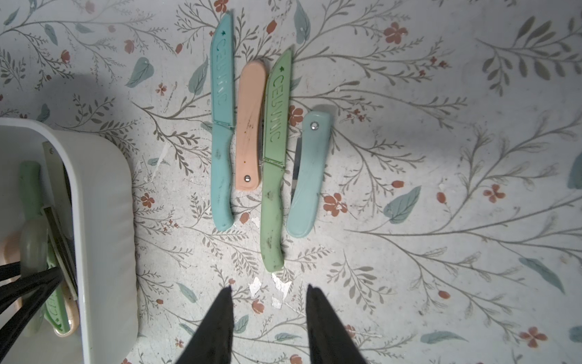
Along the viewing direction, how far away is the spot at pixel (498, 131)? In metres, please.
About 0.172 metres.
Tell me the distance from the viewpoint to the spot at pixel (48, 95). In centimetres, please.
About 22.4 centimetres.
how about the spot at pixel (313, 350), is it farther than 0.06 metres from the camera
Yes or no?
Yes.
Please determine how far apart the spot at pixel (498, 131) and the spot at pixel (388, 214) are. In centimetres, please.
About 9.1 centimetres.
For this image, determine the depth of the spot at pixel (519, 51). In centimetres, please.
About 16.4 centimetres.
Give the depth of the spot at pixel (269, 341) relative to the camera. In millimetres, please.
About 225 millimetres.
